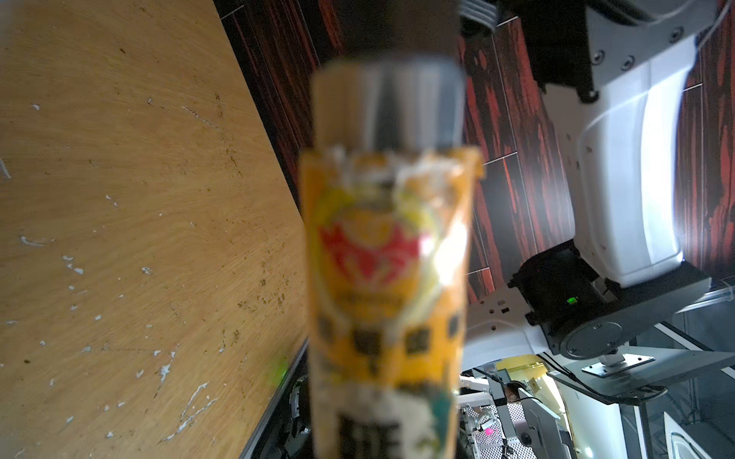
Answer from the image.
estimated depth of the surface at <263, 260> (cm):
41.1
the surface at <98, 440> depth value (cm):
18.0
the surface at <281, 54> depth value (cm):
53.5
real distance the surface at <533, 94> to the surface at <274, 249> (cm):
57.1
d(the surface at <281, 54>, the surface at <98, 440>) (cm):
60.0
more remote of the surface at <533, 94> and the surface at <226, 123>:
surface at <533, 94>
